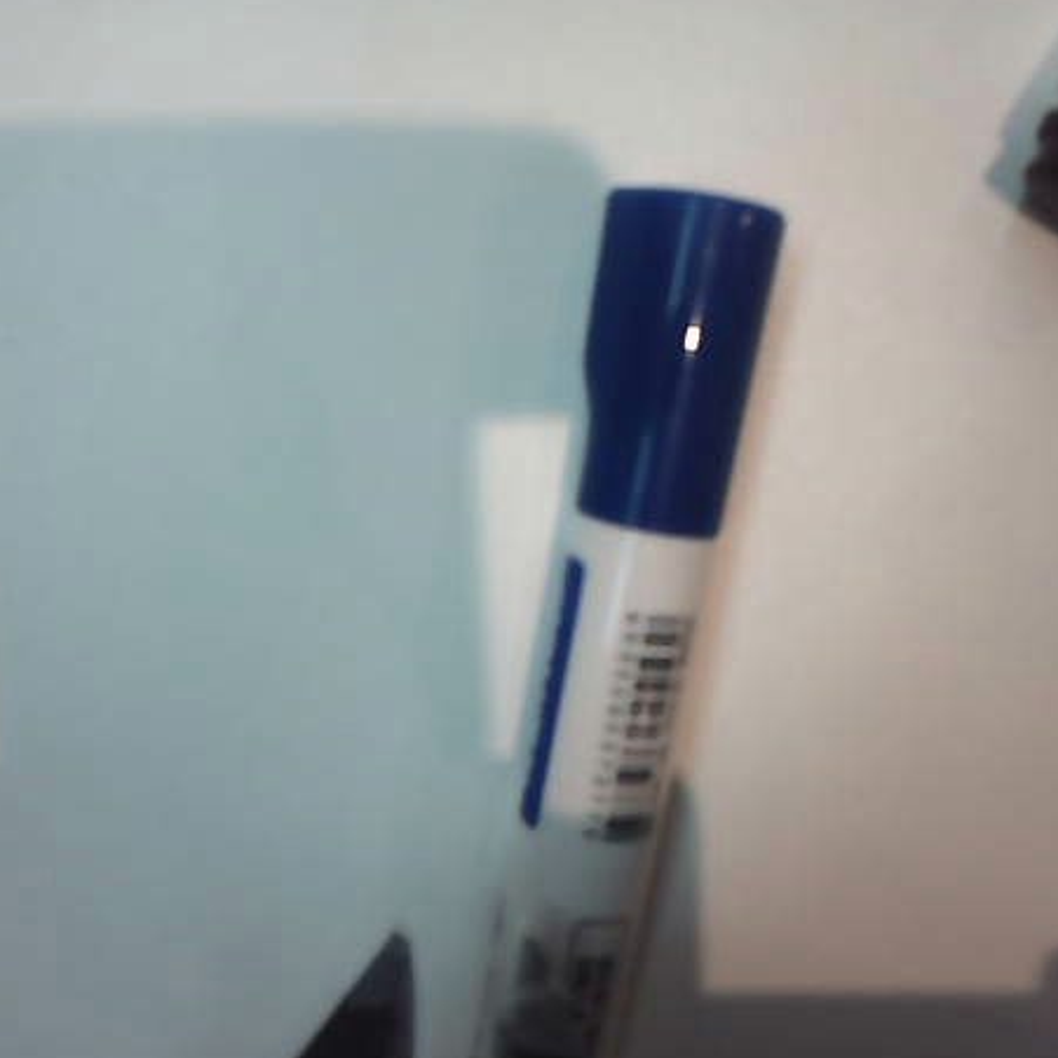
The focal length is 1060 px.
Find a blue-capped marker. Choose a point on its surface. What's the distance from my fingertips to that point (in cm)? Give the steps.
Where the fingertips would meet: at (460, 978), depth ≈ 9.5 cm
Blue-capped marker: at (688, 256), depth ≈ 9.6 cm
Forward = object depth - fingertip depth = 9.6 - 9.5 = 0.1 cm
Right of the fingertips ≈ 2.0 cm
Down from the fingertips ≈ -6.4 cm
Distance = √(forward² + right² + down²) = √(0.1² + 2.0² + (-6.4)²) = 6.7 cm
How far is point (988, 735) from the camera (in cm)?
12.0
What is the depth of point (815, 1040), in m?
0.128
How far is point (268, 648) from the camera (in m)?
0.119
